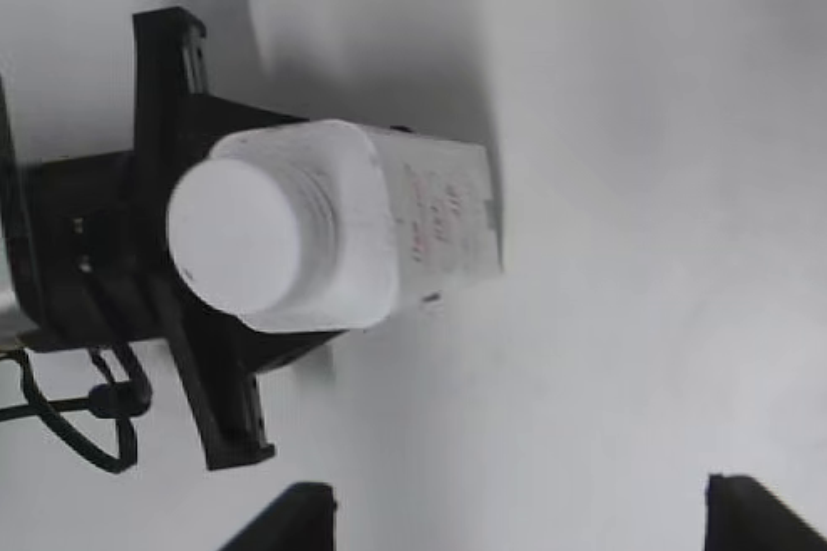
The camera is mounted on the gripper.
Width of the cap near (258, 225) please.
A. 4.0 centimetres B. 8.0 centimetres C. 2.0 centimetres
A.
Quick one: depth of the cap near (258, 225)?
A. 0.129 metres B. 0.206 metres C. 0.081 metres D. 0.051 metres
B.
